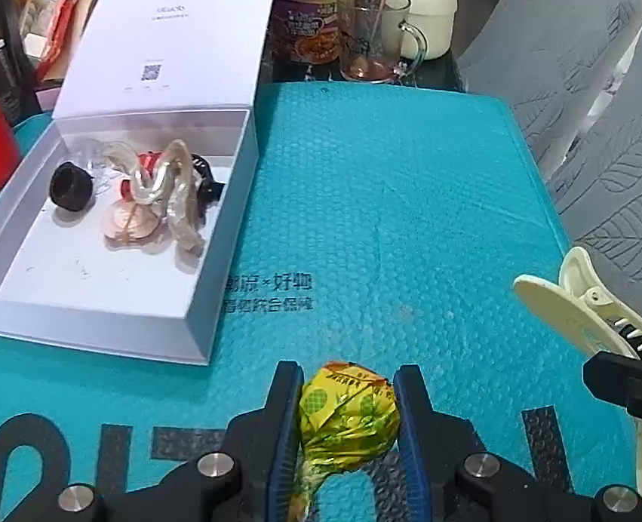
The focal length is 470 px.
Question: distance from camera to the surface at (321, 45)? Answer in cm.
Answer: 55.0 cm.

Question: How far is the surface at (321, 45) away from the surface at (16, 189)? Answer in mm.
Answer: Estimated: 400 mm.

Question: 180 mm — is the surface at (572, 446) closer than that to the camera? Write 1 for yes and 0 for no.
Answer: 0

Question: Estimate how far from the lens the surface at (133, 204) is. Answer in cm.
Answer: I'd say 38.5 cm.

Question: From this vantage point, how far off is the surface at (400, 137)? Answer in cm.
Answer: The surface at (400, 137) sits about 44.5 cm away.

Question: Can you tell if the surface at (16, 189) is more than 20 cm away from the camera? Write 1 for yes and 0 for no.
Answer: 1

